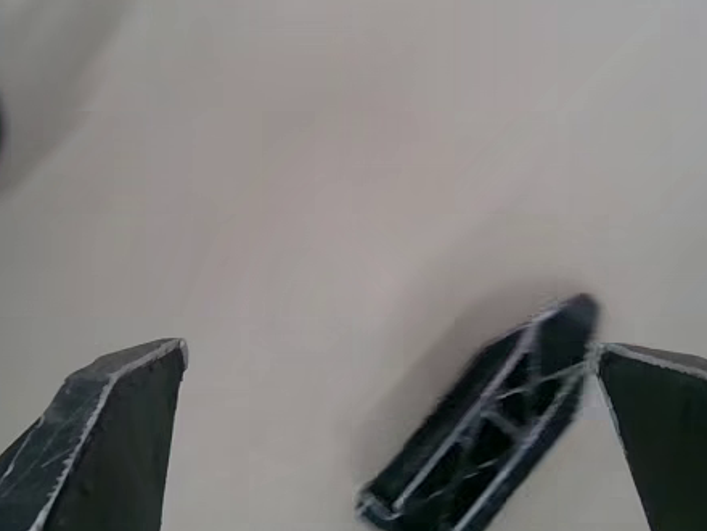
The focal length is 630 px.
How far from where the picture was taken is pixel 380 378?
0.548 feet

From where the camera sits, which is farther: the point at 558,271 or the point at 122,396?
the point at 558,271

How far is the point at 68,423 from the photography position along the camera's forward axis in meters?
0.068

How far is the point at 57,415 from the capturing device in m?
0.069

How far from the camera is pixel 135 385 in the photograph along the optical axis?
0.080 metres

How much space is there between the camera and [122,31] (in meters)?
0.205

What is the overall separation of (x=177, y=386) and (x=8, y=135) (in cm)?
14.1

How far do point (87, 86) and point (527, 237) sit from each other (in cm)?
14.6

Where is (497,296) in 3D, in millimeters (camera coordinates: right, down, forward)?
(38, 8, 164)

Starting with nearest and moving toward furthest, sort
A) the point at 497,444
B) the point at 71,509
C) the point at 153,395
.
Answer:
the point at 71,509 < the point at 153,395 < the point at 497,444

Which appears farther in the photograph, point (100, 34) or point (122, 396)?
point (100, 34)

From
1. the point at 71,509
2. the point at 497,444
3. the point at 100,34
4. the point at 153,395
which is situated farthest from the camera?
the point at 100,34

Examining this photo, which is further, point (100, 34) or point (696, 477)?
point (100, 34)

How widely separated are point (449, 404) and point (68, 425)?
0.107 metres

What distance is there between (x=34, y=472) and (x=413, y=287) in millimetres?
119

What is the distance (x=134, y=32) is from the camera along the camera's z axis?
204 millimetres

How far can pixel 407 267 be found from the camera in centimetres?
17.1

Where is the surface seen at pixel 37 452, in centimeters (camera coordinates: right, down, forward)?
(-3.3, 1.9, 6.4)

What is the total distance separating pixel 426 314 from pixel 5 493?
0.120 meters

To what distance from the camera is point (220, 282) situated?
0.181 metres

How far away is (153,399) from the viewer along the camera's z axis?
89 mm

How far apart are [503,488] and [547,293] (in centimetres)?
5.0

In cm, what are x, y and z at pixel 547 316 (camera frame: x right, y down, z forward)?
(4.8, 1.3, 15.5)
